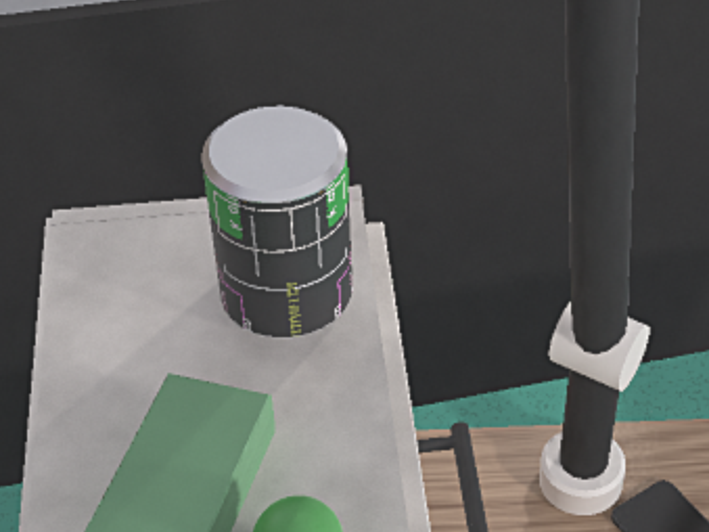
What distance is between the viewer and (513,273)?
173.9cm

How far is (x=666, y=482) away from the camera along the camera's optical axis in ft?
4.157

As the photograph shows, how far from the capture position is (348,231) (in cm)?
77.2

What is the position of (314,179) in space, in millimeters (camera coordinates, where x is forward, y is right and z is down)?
(722, -19, -44)

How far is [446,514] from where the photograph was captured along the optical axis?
4.147 feet

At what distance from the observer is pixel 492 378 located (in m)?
1.875

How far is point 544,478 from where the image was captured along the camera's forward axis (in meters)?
1.255

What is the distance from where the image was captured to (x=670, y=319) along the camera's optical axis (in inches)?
73.51

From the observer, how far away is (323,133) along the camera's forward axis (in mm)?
746

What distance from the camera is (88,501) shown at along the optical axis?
2.377ft
